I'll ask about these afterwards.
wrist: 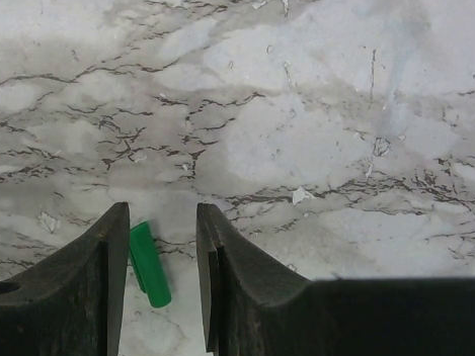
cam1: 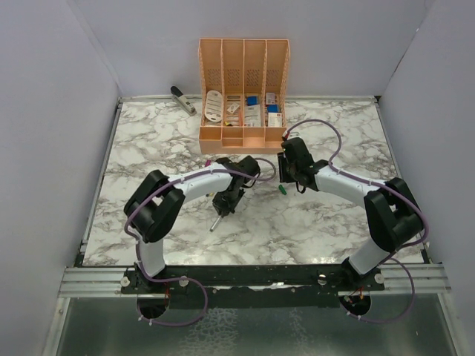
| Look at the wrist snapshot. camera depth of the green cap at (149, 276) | 18.9 centimeters |
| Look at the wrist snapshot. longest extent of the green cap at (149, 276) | 4.2 centimeters |
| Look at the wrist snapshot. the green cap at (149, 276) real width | 1.3 centimeters |
